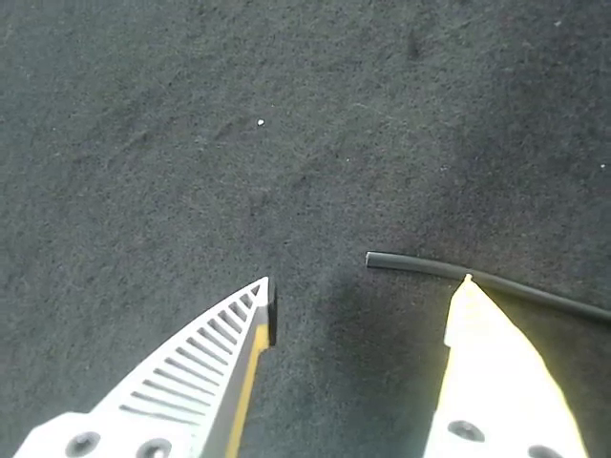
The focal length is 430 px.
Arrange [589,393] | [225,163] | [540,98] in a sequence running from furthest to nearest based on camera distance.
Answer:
[225,163] > [540,98] > [589,393]

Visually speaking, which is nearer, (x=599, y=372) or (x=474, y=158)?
(x=599, y=372)

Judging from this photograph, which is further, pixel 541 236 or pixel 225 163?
pixel 225 163

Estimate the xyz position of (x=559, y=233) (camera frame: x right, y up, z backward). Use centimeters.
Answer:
(9.2, -0.2, -15.7)

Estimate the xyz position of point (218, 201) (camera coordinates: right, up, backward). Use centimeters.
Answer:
(-4.2, 1.2, -20.5)

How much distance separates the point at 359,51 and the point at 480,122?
0.065m

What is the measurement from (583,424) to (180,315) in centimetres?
16.0

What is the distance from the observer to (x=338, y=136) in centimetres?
19.3

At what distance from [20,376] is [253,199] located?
15.0 centimetres

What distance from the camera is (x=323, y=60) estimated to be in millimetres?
205

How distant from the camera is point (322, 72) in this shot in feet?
0.668

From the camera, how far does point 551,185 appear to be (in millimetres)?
161

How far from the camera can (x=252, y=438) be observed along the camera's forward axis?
0.571ft

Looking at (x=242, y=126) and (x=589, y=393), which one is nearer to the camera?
(x=589, y=393)

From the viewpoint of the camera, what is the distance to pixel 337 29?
206 mm

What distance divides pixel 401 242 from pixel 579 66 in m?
0.098

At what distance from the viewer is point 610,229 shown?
0.152m

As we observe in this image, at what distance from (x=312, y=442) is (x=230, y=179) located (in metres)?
0.119

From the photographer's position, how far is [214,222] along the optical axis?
0.665 ft

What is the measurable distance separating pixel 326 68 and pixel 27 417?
0.731 ft

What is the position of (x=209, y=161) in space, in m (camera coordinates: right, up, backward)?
(-0.047, 0.032, -0.212)

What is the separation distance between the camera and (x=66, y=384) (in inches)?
8.19

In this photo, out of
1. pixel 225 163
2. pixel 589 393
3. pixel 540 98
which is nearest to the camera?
pixel 589 393
